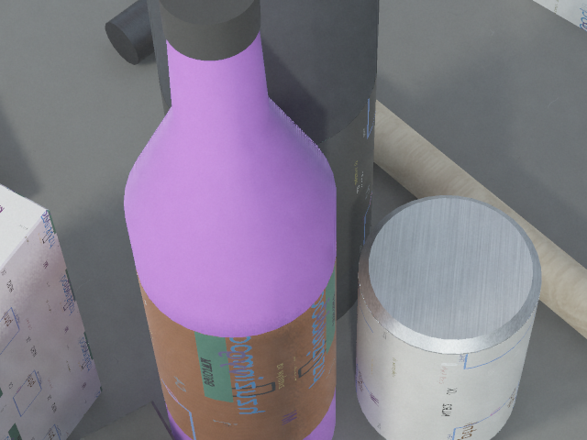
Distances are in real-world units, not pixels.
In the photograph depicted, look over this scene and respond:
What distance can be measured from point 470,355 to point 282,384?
7.5 centimetres

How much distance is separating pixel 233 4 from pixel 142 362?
0.309 metres

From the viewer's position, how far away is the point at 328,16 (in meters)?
0.539

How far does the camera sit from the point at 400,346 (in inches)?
24.21

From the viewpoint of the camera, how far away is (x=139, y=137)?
31.26 inches

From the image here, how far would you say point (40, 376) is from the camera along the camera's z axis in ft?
2.124

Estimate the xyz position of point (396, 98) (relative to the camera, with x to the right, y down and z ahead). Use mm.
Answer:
(54, -63, 803)

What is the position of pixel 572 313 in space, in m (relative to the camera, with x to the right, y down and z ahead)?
(0.129, 0.043, 0.713)

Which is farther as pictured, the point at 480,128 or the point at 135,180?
the point at 480,128

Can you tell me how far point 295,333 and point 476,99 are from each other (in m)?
0.266

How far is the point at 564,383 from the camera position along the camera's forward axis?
0.715 meters

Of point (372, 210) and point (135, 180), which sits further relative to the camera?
point (372, 210)

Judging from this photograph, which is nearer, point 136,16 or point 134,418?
point 134,418

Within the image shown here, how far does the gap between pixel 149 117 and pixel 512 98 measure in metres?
0.188

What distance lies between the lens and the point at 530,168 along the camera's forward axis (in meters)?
0.779

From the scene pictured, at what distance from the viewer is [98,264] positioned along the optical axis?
0.755 m

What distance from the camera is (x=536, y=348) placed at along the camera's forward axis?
28.55 inches

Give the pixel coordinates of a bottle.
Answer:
[235,241]
